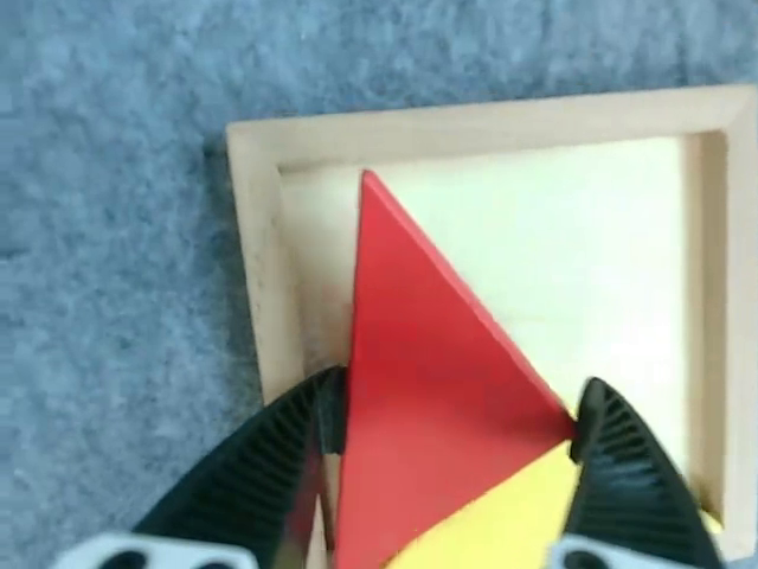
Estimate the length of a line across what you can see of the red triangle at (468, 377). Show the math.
Actual size ~ 4.0 cm
Opposite edges: (348, 369), (545, 383)
Size in the image = sqrt((545 - 348)**2 + (383 - 369)**2) = 197 px
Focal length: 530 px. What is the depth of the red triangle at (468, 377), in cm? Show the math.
Distance = focal length * actual size / size in the image = 530 * 4.0 / 197 = 10.8 cm
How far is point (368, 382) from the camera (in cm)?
10.8
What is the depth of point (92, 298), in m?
0.116
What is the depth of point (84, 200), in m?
0.113
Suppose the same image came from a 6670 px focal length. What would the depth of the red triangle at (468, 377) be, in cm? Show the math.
Distance = focal length * actual size / size in the image = 6670 * 4.0 / 197 = 135.4 cm
